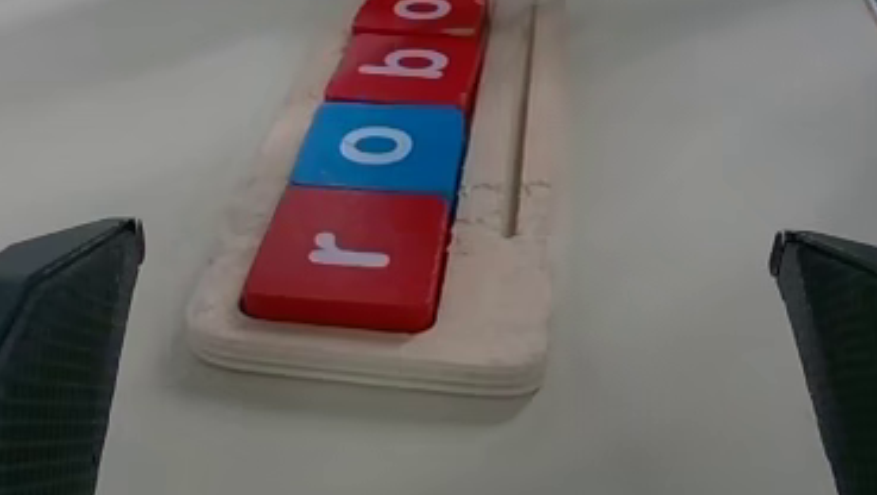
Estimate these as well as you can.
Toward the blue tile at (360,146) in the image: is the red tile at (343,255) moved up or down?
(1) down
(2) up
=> 2
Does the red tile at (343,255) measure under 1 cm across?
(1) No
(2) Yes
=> 1
